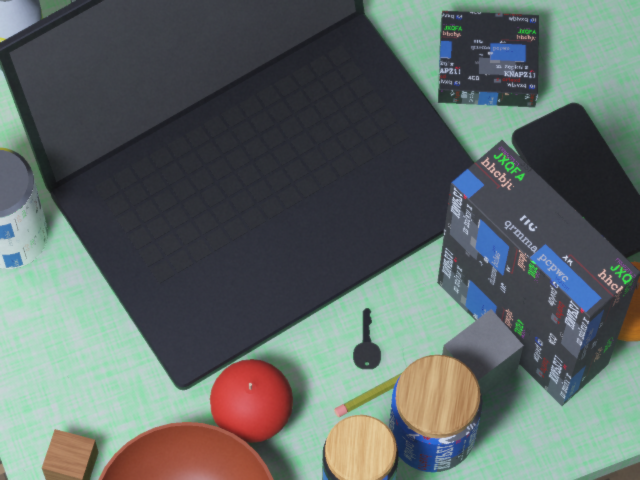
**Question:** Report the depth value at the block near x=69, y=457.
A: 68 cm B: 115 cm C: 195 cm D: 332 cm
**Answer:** C

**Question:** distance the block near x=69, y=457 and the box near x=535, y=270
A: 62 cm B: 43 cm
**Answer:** B

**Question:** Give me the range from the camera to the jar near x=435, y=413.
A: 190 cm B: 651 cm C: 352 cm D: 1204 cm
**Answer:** A

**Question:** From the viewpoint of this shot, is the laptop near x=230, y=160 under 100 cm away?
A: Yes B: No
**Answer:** B

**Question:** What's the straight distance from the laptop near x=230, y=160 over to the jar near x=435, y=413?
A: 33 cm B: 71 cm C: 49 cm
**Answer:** A

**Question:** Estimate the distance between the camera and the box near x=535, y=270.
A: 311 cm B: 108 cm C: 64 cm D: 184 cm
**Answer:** D

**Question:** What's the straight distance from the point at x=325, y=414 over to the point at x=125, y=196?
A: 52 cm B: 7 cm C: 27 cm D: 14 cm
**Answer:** C

